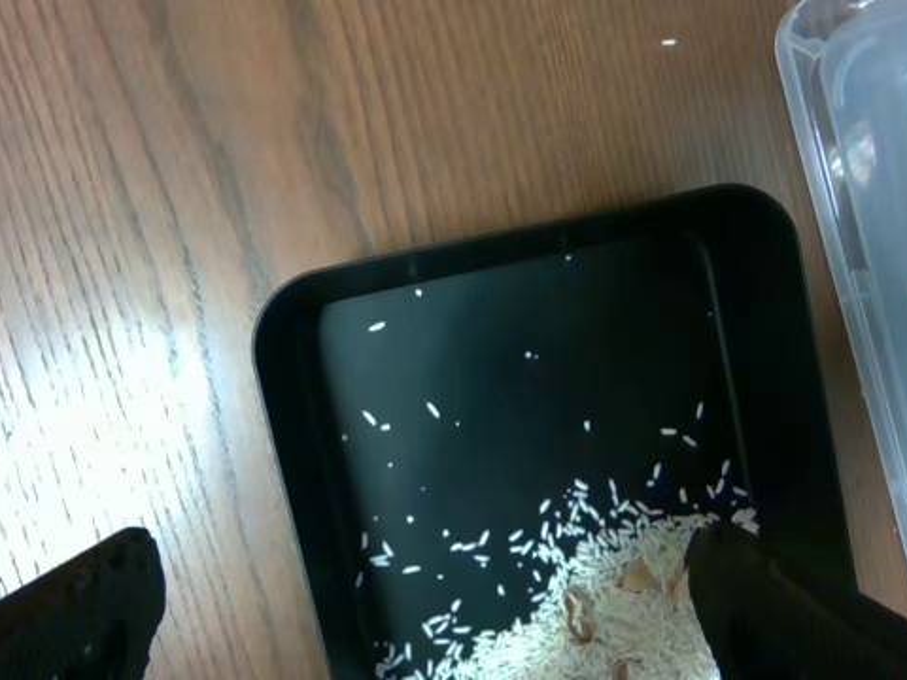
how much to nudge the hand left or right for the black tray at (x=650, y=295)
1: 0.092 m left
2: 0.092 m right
2: 0.092 m right
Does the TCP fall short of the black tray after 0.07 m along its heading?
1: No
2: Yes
2: Yes
